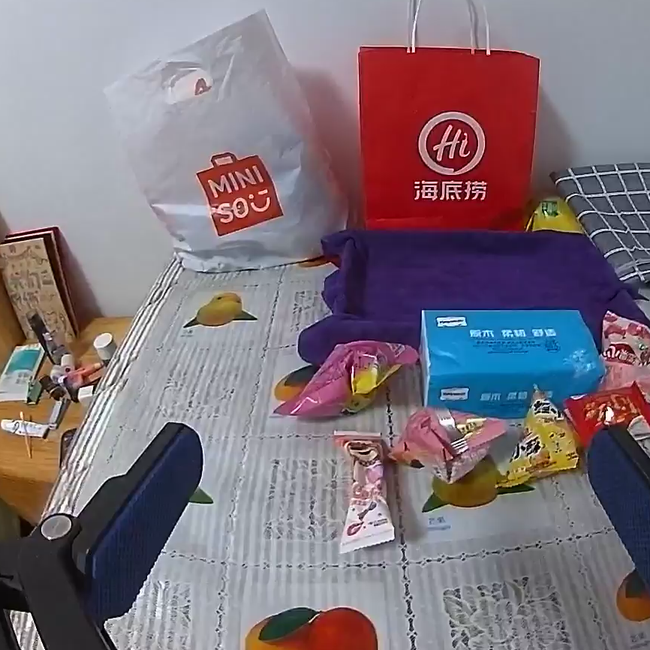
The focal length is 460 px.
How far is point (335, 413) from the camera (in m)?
0.39
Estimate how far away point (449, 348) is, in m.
0.38
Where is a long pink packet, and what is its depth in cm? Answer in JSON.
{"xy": [363, 492], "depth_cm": 30.1}
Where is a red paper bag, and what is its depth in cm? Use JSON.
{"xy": [447, 135], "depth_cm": 55.1}
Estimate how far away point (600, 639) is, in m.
0.22
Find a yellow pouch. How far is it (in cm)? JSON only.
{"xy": [541, 444], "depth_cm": 31.6}
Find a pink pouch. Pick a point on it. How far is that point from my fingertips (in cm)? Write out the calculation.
Where the fingertips would meet: at (394, 415), depth ≈ 13.1 cm
Pink pouch: at (346, 379), depth ≈ 35.9 cm
Forward = object depth − fingertip depth = 35.9 − 13.1 = 22.8 cm
Right of the fingertips ≈ -3.8 cm
Down from the fingertips ≈ 3.2 cm
Distance = √(forward² + right² + down²) = √(22.8² + (-3.8)² + 3.2²) = 23.3 cm
